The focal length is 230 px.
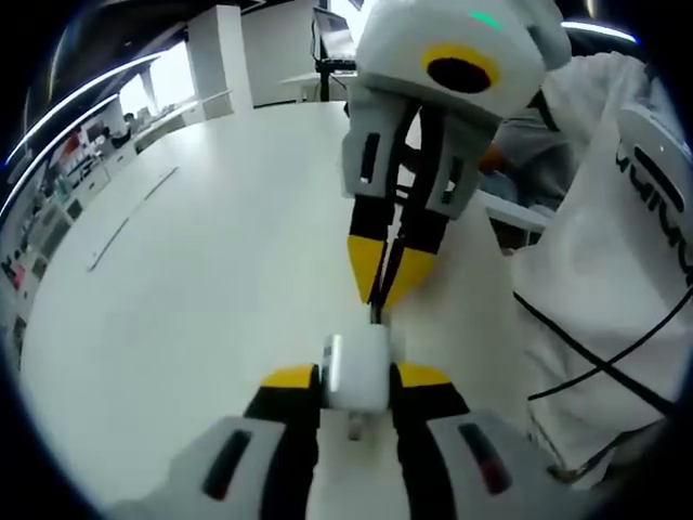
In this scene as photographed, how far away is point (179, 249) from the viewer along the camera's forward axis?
0.20 meters

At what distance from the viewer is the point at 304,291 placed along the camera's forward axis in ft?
0.56

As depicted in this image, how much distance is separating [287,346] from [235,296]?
6.4 cm

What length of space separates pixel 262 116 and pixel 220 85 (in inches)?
155.35

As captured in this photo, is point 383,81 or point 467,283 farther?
point 467,283

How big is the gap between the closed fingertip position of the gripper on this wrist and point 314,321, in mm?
41

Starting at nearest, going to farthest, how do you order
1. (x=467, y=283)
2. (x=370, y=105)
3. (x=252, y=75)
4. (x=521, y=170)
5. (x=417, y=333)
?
(x=370, y=105) → (x=417, y=333) → (x=467, y=283) → (x=521, y=170) → (x=252, y=75)

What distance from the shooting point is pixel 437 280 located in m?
0.18

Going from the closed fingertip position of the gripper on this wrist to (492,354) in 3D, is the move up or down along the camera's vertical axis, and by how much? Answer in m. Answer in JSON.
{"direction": "down", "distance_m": 0.019}

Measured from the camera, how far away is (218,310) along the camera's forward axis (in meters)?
0.16

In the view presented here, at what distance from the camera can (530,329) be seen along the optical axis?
199 mm

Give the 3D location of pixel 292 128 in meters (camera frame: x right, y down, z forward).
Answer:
(-0.128, -0.287, 0.431)

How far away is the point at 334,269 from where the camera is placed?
186 mm

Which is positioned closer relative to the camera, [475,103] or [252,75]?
[475,103]

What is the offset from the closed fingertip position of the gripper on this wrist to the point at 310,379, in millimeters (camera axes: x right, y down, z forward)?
(-15, 2, -36)

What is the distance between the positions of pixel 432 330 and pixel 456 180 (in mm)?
101

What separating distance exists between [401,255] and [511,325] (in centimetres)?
11.6

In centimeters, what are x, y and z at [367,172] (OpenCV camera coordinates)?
(0.9, -4.6, 11.5)

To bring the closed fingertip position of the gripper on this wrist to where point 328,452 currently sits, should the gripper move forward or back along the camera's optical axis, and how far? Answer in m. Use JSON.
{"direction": "back", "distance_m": 0.026}

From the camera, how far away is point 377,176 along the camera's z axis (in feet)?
0.37

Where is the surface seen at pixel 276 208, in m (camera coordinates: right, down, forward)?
(-0.083, -0.057, 0.241)

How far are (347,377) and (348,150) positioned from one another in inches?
4.38

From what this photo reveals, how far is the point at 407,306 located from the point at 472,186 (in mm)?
95

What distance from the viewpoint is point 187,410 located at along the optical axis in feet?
0.34

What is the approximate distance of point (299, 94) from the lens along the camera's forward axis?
1783 mm

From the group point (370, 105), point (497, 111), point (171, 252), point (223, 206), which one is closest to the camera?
point (497, 111)

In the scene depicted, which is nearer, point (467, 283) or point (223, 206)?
point (467, 283)
